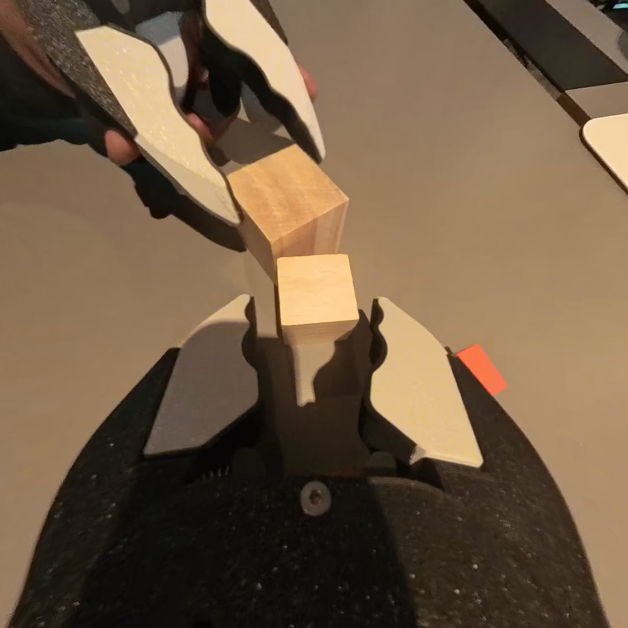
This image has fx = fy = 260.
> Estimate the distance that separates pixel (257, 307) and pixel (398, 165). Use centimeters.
around 17.1cm
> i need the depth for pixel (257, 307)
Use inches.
around 6.7in
